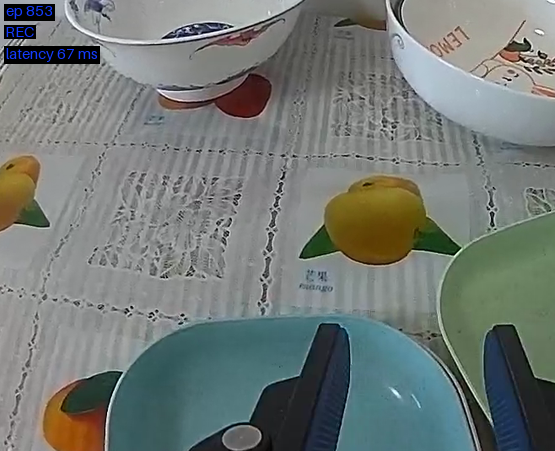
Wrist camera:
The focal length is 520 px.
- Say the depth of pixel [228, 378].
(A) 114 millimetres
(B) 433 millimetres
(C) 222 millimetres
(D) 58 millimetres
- C
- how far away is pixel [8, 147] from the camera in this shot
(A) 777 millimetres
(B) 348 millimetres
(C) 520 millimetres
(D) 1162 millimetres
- B
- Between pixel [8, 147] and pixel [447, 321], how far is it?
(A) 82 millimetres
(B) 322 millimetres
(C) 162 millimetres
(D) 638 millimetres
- B
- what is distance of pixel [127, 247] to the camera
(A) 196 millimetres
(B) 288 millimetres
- B
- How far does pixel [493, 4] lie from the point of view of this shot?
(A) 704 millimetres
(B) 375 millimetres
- B
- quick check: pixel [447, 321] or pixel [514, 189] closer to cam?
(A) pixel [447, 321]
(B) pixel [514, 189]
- A
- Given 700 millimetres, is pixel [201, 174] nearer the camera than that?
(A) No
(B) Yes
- B
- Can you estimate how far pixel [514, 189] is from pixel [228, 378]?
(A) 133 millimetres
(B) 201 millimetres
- B
